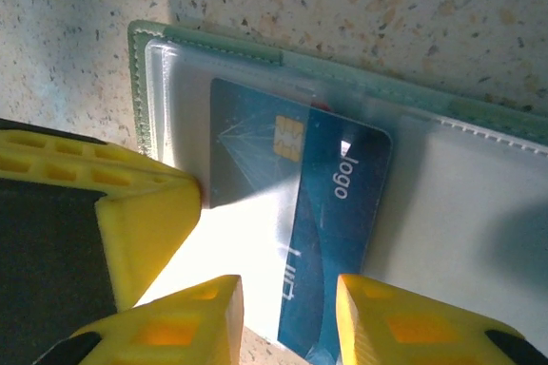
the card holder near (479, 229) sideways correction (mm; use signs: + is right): +41
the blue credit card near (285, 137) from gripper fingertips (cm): 4.0
